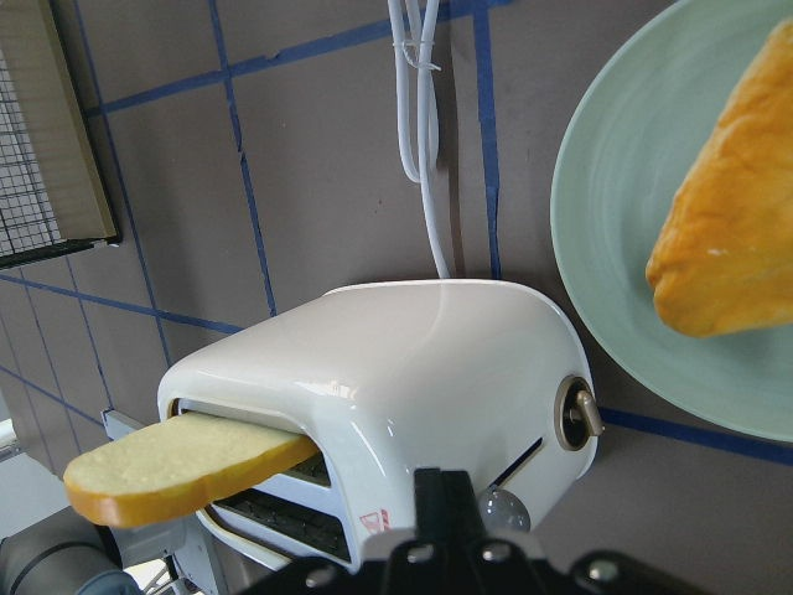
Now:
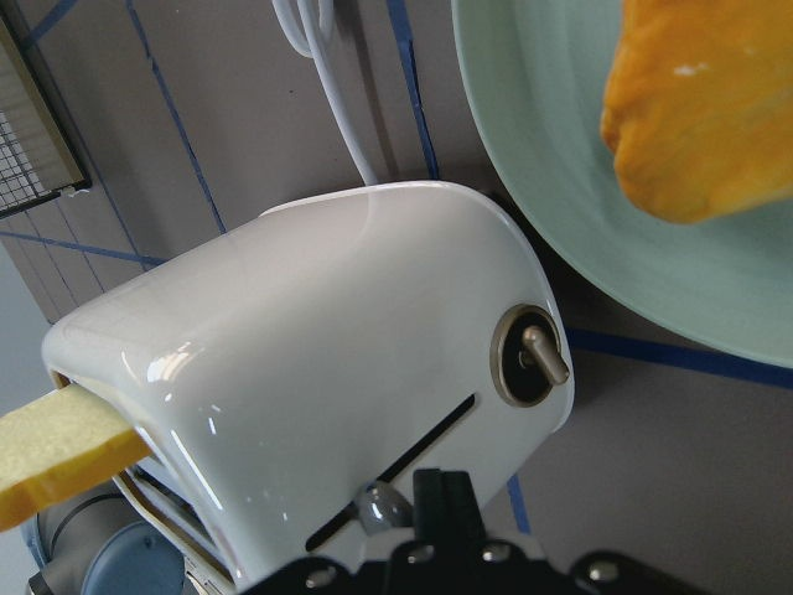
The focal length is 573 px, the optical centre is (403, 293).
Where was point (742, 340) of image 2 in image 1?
[724, 416]
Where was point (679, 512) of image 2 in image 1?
[660, 553]
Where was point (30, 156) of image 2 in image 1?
[55, 205]
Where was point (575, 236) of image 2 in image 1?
[614, 337]
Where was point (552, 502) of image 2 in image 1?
[551, 550]
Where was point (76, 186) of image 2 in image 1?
[108, 240]
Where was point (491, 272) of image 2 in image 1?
[553, 356]
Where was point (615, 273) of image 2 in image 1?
[640, 365]
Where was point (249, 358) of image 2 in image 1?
[417, 398]
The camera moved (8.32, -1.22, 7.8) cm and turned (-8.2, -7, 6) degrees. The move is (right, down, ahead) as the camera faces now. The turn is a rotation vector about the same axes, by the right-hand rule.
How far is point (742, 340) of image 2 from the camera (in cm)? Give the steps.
Match in image 1: (724, 416)
Lens distortion: small
Without the rotation = (724, 416) rotated by (8.2, 7, -6) degrees = (824, 299)
Parallax in x = 824 − 742 = 82 px
Pixels from centre = 824 − 403 = 421 px
Depth = (focal length × move right − pixels from centre × move ahead) / parallax = (573 × 8.32 − 421 × 7.8) / 82 = (4767.36 − 3283.8) / 82 = 1483.56 / 82 = 18.1 cm
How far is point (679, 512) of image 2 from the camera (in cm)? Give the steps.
Match in image 1: (660, 553)
Lens distortion: small
Without the rotation = (660, 553) rotated by (8.2, 7, -6) degrees = (756, 441)
Parallax in x = 756 − 679 = 77 px
Pixels from centre = 756 − 403 = 353 px
Depth = (focal length × move right − pixels from centre × move ahead) / parallax = (573 × 8.32 − 353 × 7.8) / 77 = (4767.36 − 2753.4) / 77 = 2013.96 / 77 = 26.2 cm
